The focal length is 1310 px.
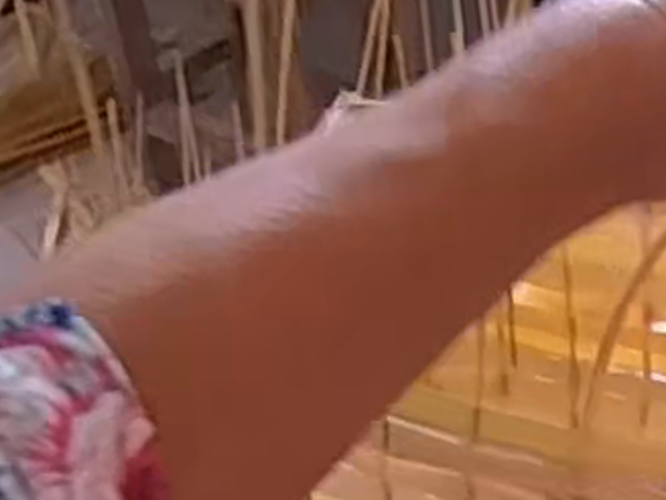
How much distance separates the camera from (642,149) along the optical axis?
0.252m

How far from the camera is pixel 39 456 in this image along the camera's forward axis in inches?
7.52

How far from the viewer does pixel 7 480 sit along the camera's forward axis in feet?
0.618

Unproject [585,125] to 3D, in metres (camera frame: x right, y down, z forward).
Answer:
(0.047, -0.024, 0.244)

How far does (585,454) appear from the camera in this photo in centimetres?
44.2

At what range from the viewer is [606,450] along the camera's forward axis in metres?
0.439

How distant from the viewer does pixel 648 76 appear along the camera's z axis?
0.245m

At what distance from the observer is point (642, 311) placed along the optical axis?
0.666 m

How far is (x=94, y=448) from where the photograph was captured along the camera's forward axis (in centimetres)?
19.6

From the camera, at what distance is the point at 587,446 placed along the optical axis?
44.1 centimetres
